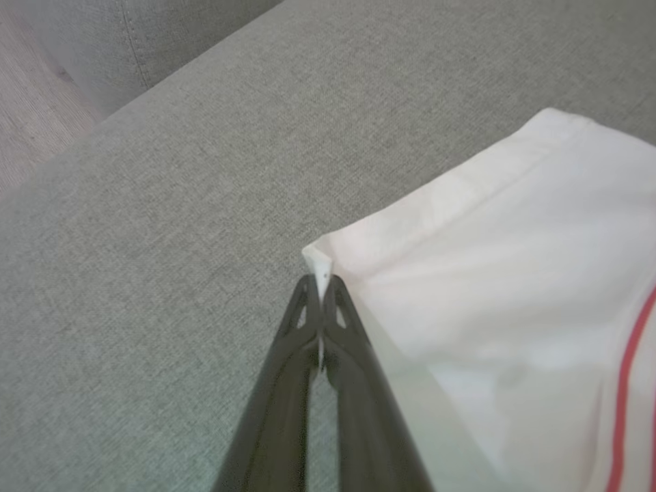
camera-to-spot at pixel <554, 290> distance (cm):
11.6
distance to the spot at pixel <521, 48> minus distance to the spot at pixel <550, 431> (cm):
5.5
spatial distance the spot at pixel <97, 367> to the spot at pixel <554, 290> (cm):
16.3
the spot at pixel <609, 18> z distance from camera (cm):
16.4
the spot at pixel <477, 341> distance to camera (cm):
11.3
measured distance the spot at pixel <477, 341> to the spot at pixel <550, 431> (cm):
3.4
distance from the spot at pixel <609, 18> to the spot at pixel <521, 48> (cm):
5.5
